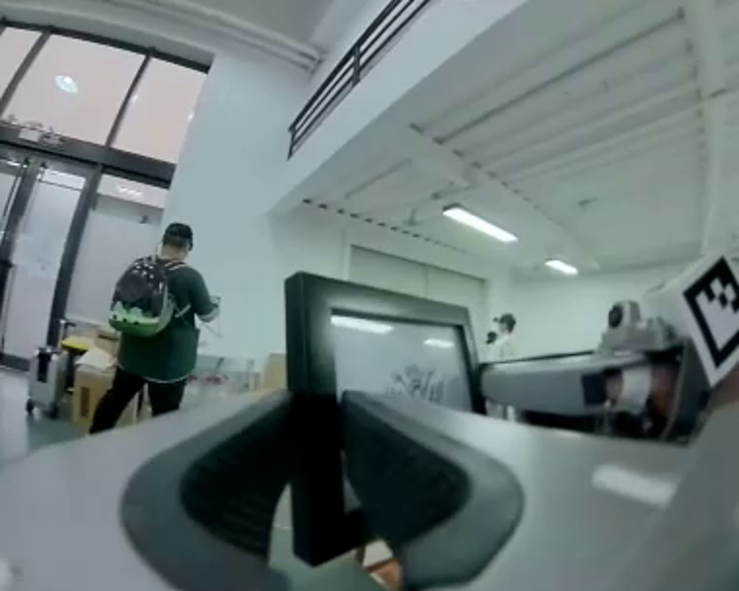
Quick one: depth of the backpack located at (x=158, y=313)?
A. 1.32 m
B. 2.34 m
Answer: A.
Depth-wise, the surface at (x=244, y=230) or the surface at (x=512, y=96): which comes first?
A. the surface at (x=244, y=230)
B. the surface at (x=512, y=96)
Answer: B.
Determine whether the surface at (x=438, y=203) is positioned at a distance of less than 2 m from the camera.
A. Yes
B. No
Answer: B.
Where along the depth axis is the surface at (x=417, y=146), counting from the camera?
A. 9.18 m
B. 4.29 m
C. 2.01 m
Answer: C.
For this image, is the surface at (x=360, y=131) less than 4 m away from the camera?
A. No
B. Yes
Answer: B.
